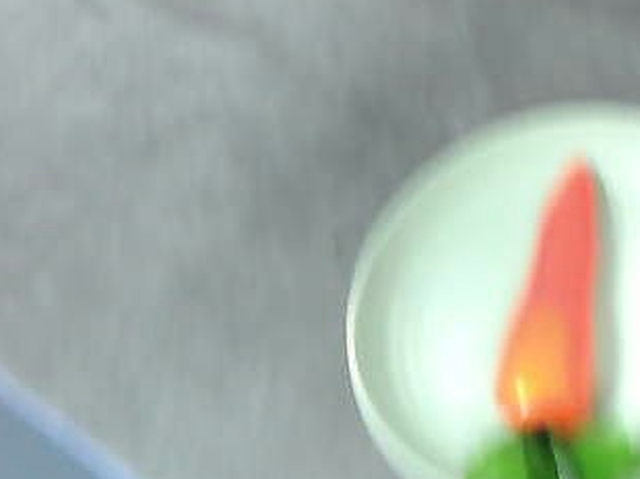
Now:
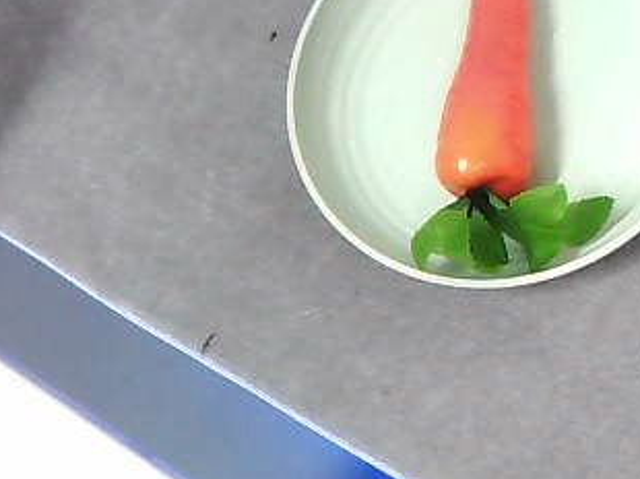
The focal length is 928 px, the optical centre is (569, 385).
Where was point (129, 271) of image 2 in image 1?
[168, 469]
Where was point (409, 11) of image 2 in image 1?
[476, 228]
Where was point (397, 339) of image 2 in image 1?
out of view
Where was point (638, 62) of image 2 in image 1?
out of view
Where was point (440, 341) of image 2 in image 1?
out of view
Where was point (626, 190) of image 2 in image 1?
out of view
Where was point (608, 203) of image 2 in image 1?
out of view
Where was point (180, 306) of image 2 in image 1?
out of view
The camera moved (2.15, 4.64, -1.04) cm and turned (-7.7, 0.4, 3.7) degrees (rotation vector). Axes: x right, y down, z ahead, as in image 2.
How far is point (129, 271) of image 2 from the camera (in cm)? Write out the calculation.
Same point in image 1: (168, 469)
Lens distortion: small
Without the rotation = (168, 469) rotated by (7.7, -0.4, -3.7) degrees = (165, 370)
Parallax in y = 370 - 271 = 99 px
Pixels from centre = 370 - 385 = -15 px
Depth = (focal length × move down - pixels from centre × move ahead) / parallax = (928 × 4.64 - (-15) × (-1.04)) / 99 = (4305.92 - 15.6) / 99 = 4290.32 / 99 = 43.3 cm
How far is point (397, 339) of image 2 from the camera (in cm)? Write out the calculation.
Same point in image 1: out of view, so can't triangulate
Depth by eye ≈ 40.9 cm
